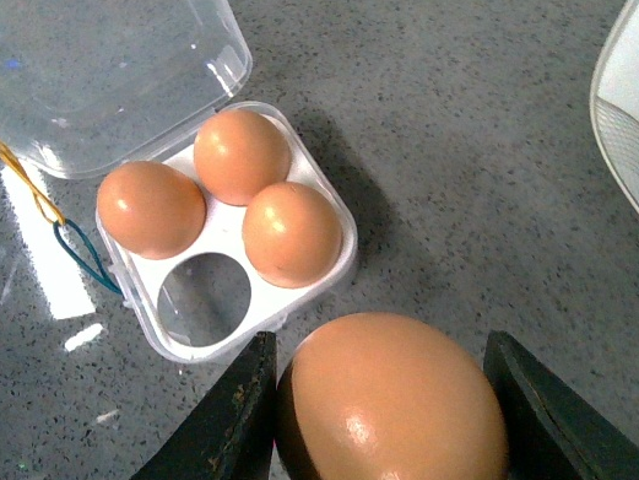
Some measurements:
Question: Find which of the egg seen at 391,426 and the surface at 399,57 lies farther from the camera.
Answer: The surface at 399,57

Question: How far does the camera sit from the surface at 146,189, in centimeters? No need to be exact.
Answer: About 20 cm

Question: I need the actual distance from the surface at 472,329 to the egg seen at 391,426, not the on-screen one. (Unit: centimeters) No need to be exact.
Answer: About 15 cm

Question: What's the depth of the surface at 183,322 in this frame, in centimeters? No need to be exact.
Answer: About 23 cm

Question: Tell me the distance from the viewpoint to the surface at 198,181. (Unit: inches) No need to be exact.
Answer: About 9 in

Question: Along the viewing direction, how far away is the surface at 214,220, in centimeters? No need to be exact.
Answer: About 22 cm

